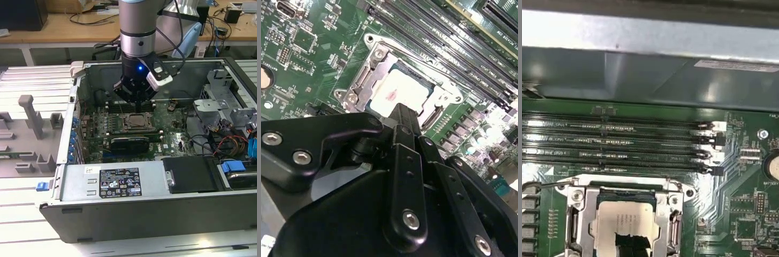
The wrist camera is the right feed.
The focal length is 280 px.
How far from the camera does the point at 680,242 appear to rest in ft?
0.668

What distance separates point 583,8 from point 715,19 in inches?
0.98

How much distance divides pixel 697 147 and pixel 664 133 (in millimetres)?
26

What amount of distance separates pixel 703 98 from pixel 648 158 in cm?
6.0

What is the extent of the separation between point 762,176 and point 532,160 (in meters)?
0.173

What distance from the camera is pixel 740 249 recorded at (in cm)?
21.6

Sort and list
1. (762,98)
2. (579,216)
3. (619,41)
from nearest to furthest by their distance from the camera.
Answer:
(619,41), (762,98), (579,216)

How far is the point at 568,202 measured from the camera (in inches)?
7.56

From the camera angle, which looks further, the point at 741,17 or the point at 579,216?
the point at 579,216

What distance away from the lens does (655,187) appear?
0.204 meters

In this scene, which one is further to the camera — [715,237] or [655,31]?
[715,237]

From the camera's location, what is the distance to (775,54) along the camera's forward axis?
0.058 m

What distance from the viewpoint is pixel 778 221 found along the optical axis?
0.727 ft

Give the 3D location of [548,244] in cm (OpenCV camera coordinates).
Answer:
(-7.5, 8.6, 19.2)

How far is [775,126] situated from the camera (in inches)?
8.74

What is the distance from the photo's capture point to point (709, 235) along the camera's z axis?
0.212m

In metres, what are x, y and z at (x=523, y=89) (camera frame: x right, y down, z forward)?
(-0.085, -0.026, 0.176)

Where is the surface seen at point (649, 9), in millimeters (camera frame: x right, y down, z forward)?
(0, -22, 53)

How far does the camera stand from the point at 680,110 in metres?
0.208

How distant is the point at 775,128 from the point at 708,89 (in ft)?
0.322

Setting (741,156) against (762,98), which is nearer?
(762,98)

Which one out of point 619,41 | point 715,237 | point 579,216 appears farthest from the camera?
point 715,237
